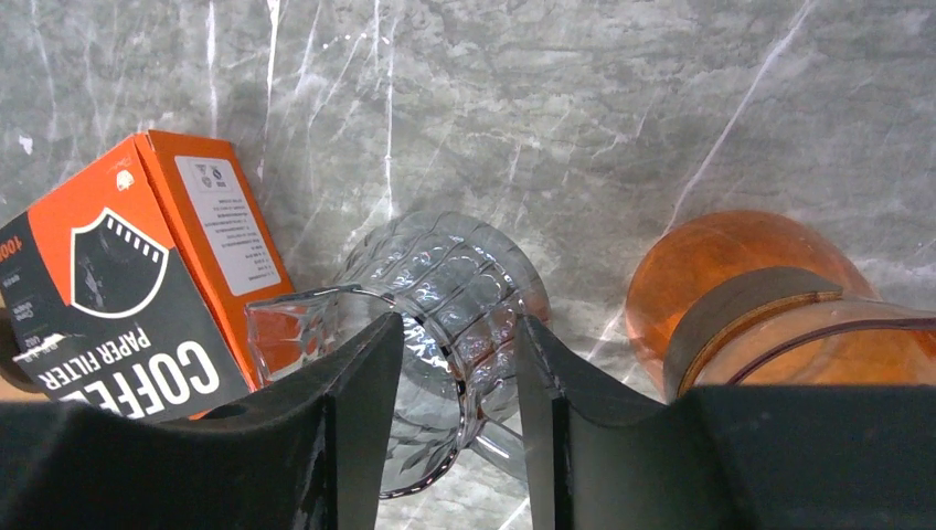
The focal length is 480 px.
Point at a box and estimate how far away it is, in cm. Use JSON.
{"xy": [138, 253], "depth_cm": 22.3}
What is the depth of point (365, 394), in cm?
9.7
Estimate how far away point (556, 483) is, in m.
0.064
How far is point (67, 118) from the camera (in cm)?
29.5
